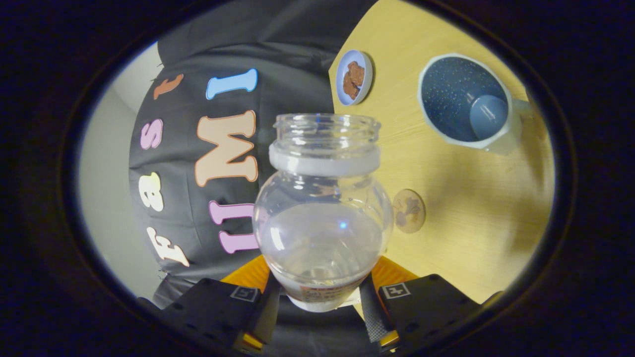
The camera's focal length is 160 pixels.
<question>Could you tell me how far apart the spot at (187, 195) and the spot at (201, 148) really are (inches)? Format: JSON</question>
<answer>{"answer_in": 10.6}</answer>
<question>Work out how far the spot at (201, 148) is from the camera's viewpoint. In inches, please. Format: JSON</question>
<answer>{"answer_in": 22.9}</answer>
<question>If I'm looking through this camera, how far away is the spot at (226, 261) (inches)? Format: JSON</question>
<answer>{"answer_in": 26.2}</answer>
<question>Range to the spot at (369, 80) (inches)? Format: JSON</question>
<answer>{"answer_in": 11.5}</answer>
